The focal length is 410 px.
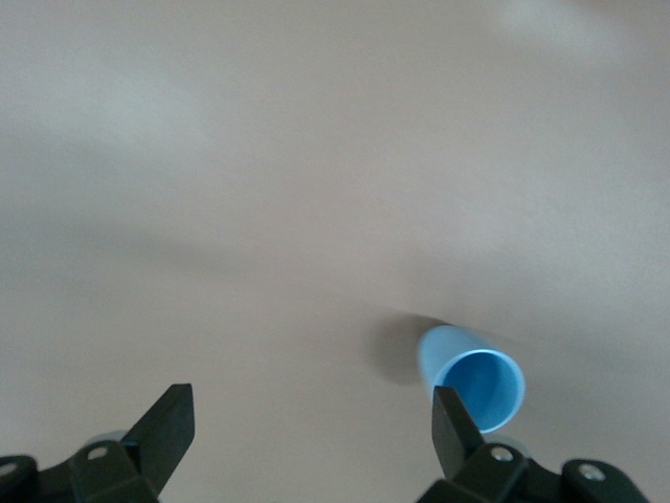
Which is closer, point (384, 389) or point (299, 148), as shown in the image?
point (299, 148)

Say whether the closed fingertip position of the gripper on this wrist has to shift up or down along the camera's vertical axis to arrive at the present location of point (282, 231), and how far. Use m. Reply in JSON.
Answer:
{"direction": "up", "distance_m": 0.087}

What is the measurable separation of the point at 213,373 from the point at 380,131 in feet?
0.99

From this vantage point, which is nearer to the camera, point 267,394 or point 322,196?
point 322,196

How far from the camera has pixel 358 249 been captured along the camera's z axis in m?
0.41

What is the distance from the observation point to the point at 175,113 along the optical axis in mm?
386

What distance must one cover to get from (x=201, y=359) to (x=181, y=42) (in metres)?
0.31

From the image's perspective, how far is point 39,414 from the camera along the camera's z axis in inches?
16.79

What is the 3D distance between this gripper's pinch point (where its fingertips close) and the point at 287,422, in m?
0.30

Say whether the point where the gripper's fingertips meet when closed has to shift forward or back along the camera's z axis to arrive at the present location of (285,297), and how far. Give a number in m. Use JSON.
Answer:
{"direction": "forward", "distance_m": 0.254}

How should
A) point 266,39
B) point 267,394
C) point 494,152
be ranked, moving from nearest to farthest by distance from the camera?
point 266,39 < point 494,152 < point 267,394

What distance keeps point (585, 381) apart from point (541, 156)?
0.828ft

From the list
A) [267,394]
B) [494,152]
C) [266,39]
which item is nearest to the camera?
[266,39]

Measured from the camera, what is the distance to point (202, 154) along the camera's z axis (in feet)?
1.29

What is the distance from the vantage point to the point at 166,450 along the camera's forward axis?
0.13m

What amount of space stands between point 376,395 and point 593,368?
24.2 centimetres

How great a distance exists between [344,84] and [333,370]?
0.29 m

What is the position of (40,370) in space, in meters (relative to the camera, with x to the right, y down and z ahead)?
(-0.311, 0.119, 0.419)

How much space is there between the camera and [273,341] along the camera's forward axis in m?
0.42

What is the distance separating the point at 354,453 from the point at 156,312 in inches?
10.31

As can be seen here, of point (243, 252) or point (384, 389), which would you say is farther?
point (384, 389)

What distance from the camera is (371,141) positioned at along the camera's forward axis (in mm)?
398

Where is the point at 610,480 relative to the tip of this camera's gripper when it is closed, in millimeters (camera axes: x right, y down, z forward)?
(74, -10, -71)

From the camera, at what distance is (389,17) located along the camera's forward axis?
14.99 inches

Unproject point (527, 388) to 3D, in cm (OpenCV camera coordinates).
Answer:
(20.8, 14.6, 44.4)

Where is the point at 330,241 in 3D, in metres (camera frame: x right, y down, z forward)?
(-0.008, -0.015, 0.411)

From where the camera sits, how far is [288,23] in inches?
14.87
